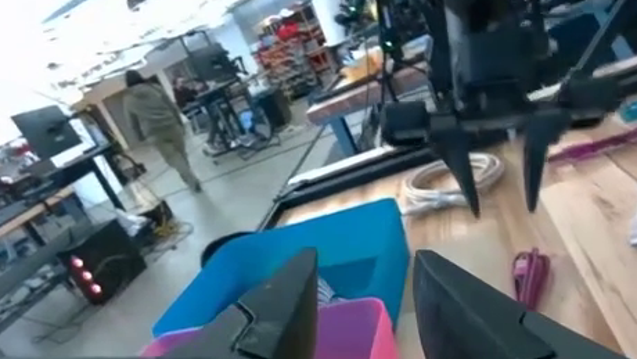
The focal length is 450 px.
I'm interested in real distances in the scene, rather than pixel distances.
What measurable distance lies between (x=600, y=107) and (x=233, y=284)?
1.523 feet

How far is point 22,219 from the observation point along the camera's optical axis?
317.7cm

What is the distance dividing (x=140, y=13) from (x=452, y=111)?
17.180 ft

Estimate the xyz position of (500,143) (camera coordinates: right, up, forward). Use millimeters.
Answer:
(290, 57, 709)

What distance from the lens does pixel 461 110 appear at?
37.7 centimetres

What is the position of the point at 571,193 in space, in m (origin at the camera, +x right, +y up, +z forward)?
(0.284, -0.016, 0.493)

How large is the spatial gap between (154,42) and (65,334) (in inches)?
126.09

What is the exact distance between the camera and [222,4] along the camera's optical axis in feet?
16.37

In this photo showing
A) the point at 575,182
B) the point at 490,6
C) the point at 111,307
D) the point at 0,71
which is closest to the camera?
the point at 490,6

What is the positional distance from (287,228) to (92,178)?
3992 millimetres

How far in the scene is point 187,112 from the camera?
528.7 cm

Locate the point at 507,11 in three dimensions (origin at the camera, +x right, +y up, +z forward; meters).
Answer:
(0.141, 0.125, 0.334)

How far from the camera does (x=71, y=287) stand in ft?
11.86

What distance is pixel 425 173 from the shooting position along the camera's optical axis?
70.3 centimetres

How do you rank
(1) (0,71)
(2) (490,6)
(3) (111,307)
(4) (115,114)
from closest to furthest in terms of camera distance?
(2) (490,6) → (3) (111,307) → (1) (0,71) → (4) (115,114)

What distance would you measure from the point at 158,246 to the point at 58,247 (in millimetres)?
874

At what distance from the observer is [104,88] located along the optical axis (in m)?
4.88

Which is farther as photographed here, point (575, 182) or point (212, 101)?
point (212, 101)

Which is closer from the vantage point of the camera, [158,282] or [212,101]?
[158,282]

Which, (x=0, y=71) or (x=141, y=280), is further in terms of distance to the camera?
(x=0, y=71)

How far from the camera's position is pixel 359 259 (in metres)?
0.56

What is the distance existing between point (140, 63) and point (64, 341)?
3.13m

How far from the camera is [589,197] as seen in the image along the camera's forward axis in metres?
0.47
